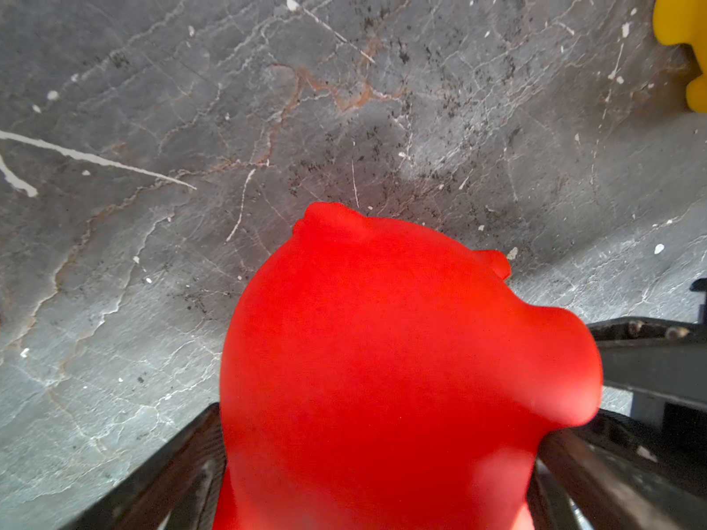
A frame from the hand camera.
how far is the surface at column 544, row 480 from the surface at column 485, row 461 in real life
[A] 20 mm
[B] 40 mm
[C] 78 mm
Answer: [A]
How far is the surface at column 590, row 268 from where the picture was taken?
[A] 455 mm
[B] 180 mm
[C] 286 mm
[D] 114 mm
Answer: [B]
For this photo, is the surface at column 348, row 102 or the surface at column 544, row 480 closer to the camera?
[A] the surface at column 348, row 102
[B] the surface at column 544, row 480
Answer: [B]
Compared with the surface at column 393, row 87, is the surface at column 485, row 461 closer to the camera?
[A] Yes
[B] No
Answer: [A]
